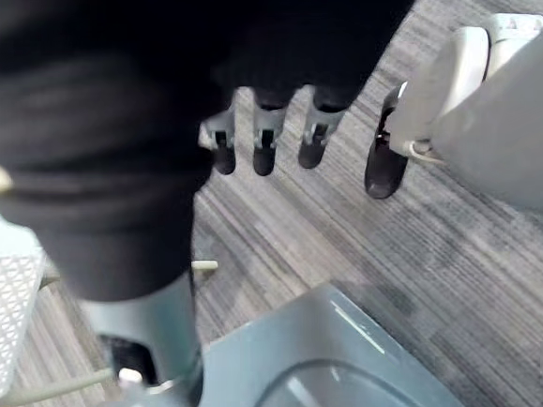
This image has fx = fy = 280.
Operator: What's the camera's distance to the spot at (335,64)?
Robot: It's about 8.0 centimetres away.
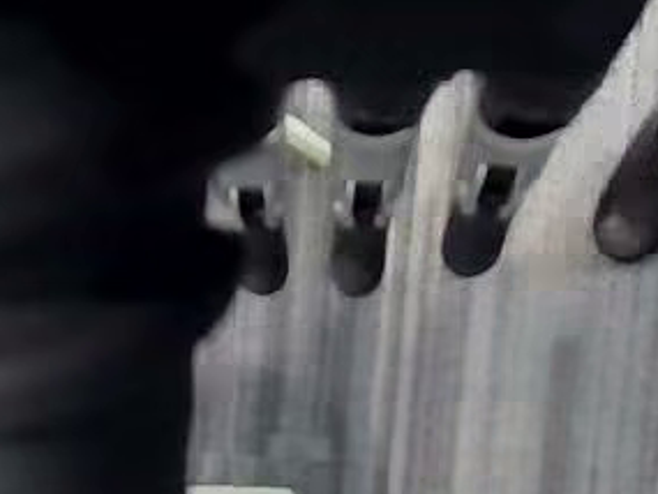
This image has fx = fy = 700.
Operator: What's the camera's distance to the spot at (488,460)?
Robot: It's about 58.9 centimetres away.
